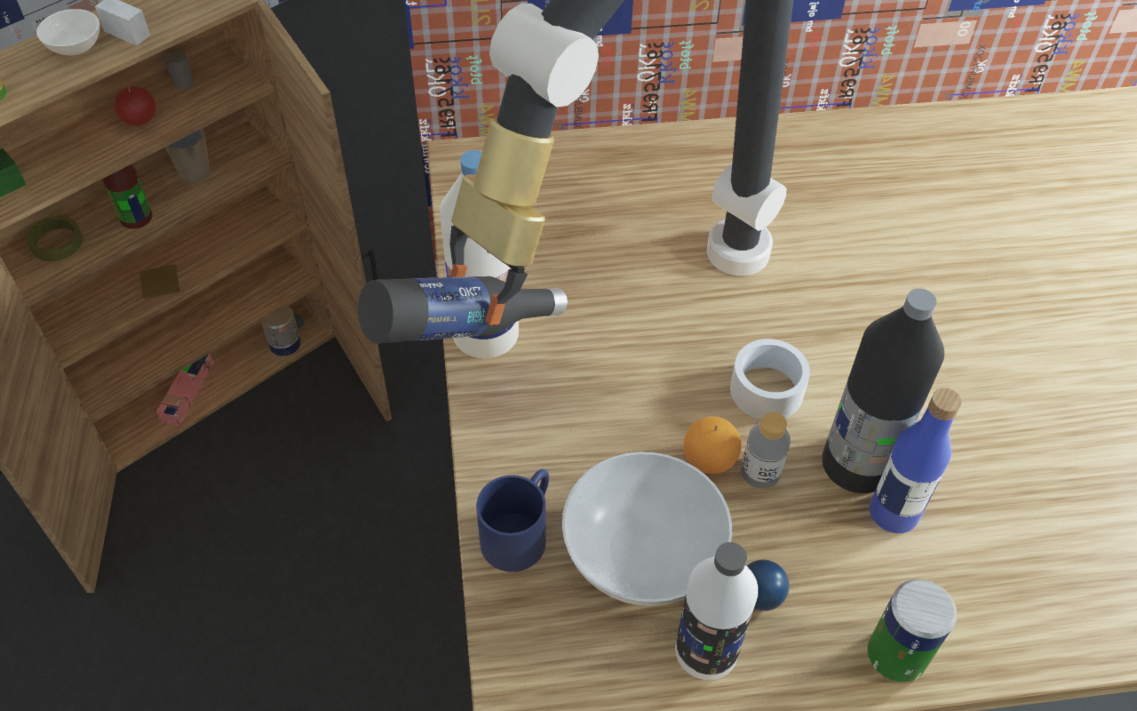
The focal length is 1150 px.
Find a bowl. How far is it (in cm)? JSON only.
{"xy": [644, 526], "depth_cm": 136.4}
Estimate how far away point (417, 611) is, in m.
2.32
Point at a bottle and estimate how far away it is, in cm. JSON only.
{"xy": [884, 392], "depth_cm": 124.4}
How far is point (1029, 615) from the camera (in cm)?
130.5
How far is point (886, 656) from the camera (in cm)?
122.6
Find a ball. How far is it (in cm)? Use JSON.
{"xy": [769, 584], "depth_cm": 126.5}
